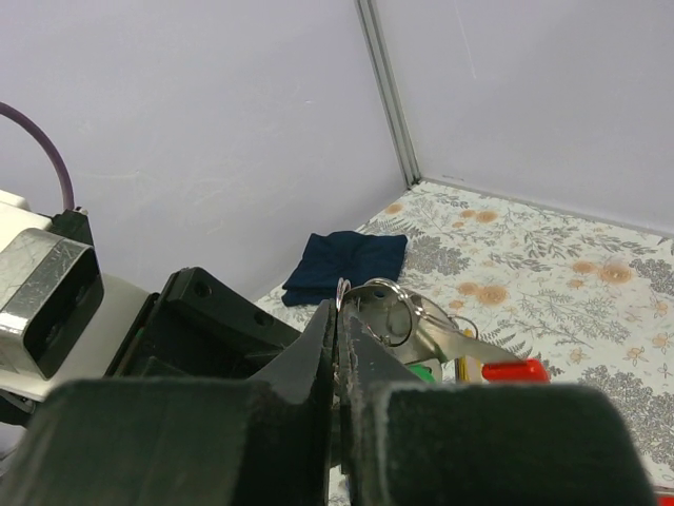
### Let me check the distance from pixel x=653, y=121 to pixel x=147, y=265. Use inches.
Around 32.9 inches.

### Let me check the distance from pixel x=408, y=231 to pixel x=288, y=109. Use inches.
Around 13.5 inches.

### Let me check the distance from pixel x=253, y=134 to pixel x=606, y=180. Use inches.
Around 24.6 inches.

### Pixel x=288, y=109 and pixel x=653, y=121: which is further from the camera?
Pixel x=288, y=109.

### Quick one: depth of pixel x=408, y=231, in inches?
Around 33.4 inches.

